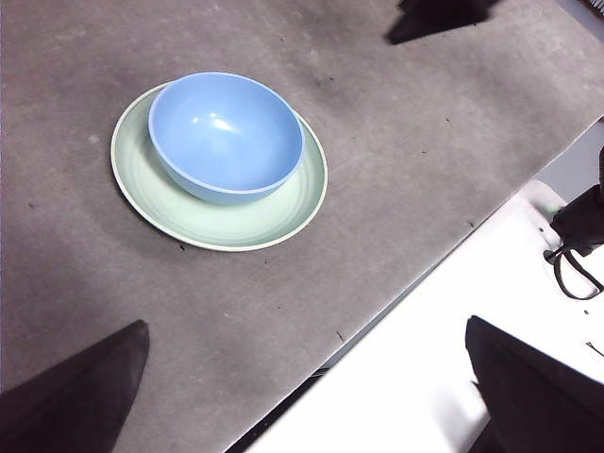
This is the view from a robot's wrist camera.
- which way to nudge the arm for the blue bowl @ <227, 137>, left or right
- Left.
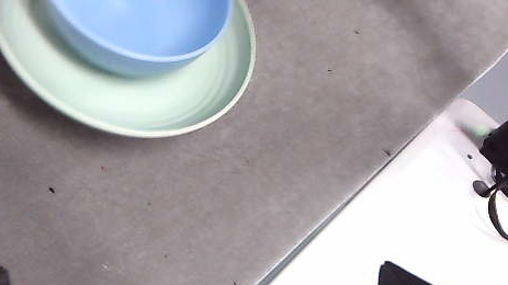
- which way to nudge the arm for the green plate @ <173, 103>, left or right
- Left.
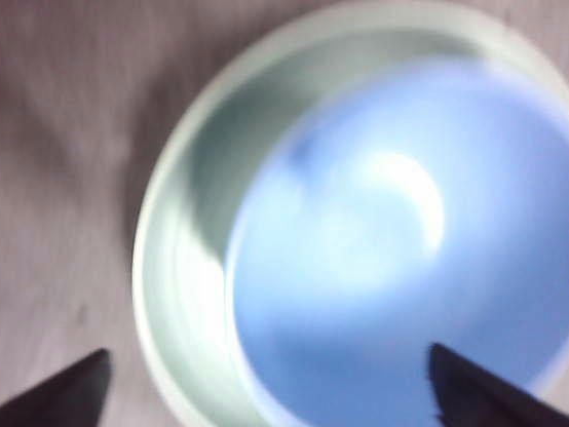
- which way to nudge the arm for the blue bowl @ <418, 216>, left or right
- Right.
